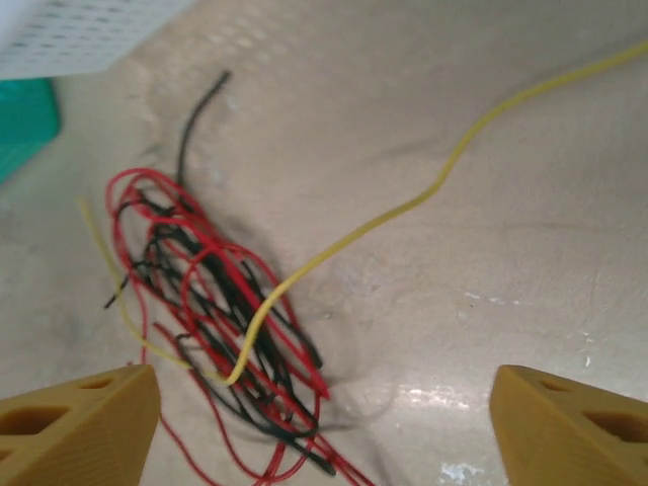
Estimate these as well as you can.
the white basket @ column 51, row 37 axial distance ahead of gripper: 15.2 cm.
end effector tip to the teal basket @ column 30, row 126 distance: 33.1 cm.
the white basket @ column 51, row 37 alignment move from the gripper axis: Left: 13.8 cm and up: 7.4 cm.
